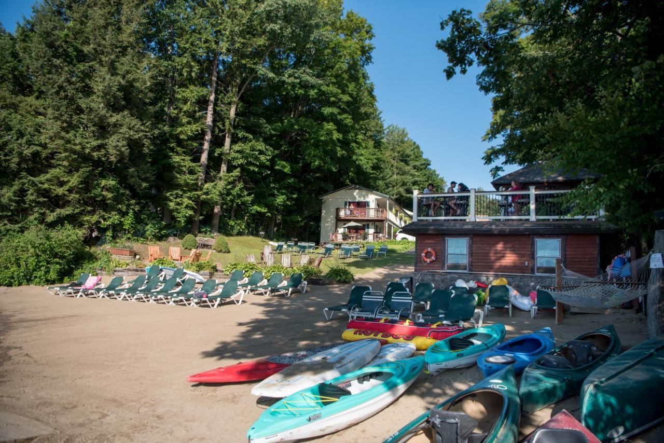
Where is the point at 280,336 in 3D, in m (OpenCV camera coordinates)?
(-1.24, 2.79, 9.34)

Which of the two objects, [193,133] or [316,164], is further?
[316,164]

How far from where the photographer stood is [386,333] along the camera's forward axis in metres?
8.83

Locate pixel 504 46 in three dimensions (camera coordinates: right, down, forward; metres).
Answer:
(5.37, -5.43, 11.96)

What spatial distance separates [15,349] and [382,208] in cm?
3669

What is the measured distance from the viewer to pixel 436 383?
661 cm

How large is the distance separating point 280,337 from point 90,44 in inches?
971

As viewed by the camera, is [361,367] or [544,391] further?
[361,367]

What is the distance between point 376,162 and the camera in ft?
146

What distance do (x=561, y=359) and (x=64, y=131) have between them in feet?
87.2

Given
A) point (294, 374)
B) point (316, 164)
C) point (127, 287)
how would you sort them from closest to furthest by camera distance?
point (294, 374), point (127, 287), point (316, 164)

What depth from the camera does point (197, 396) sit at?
6.08 meters

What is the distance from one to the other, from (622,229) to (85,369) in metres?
14.5

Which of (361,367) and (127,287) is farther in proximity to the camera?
(127,287)

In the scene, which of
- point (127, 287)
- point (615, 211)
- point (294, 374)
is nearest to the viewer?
point (294, 374)

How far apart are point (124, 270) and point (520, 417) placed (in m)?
18.7

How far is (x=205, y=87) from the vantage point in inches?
1203

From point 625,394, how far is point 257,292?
43.3 feet

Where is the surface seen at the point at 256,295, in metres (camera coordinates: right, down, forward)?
(-3.02, 2.97, 15.35)

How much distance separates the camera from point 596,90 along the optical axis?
35.2 feet

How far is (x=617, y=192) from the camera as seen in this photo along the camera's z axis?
7.22 meters

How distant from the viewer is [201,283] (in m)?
16.9

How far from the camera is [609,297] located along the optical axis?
27.4 feet
